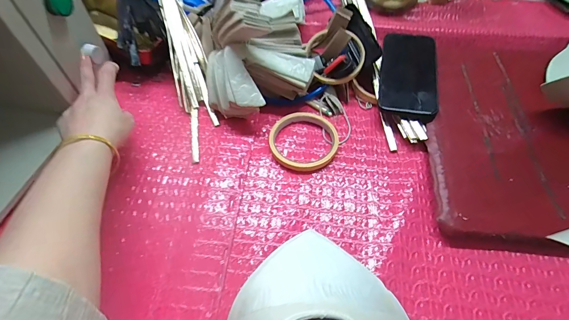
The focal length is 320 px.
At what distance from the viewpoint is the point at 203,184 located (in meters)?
0.386

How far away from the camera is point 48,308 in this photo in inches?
6.21

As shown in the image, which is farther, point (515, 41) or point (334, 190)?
point (515, 41)

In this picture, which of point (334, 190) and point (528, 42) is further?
point (528, 42)

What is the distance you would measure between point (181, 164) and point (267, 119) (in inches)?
5.18

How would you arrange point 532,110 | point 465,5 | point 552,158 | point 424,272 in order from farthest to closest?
point 465,5, point 532,110, point 552,158, point 424,272

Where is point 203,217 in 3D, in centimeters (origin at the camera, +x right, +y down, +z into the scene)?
(-9.2, 6.5, 35.7)

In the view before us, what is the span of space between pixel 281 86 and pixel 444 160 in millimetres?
230

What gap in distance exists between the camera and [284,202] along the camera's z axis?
1.214ft

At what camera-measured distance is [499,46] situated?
51.0 cm

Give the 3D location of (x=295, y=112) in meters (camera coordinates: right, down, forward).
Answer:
(0.015, -0.067, 0.449)

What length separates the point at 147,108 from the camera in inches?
18.37

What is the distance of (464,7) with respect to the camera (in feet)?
1.789

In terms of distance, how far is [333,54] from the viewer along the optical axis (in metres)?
0.474

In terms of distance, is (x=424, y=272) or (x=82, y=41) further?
(x=82, y=41)

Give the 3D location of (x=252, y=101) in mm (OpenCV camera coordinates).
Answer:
(-40, -76, 408)

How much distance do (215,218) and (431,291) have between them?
235mm

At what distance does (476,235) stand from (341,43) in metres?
0.303

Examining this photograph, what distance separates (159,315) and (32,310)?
0.165 m

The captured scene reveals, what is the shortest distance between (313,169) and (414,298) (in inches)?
6.99

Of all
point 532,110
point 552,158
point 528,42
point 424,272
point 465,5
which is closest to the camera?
point 424,272

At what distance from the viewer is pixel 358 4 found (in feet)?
1.751

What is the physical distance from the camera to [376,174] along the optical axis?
392 mm
